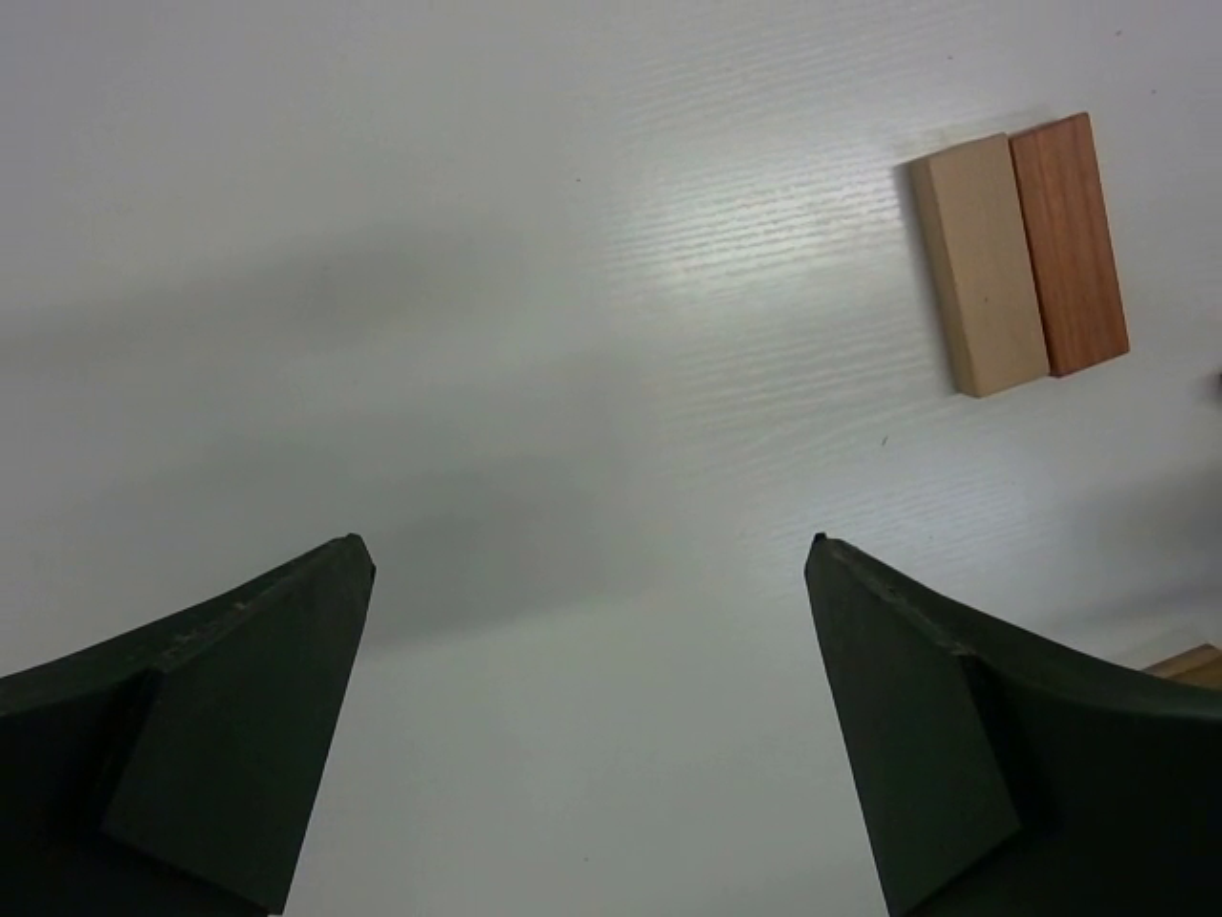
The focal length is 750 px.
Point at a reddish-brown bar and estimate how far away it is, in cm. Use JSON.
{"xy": [1054, 153], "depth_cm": 25.9}
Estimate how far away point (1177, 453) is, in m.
0.305
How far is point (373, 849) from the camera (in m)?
0.318
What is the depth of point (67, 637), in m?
0.285
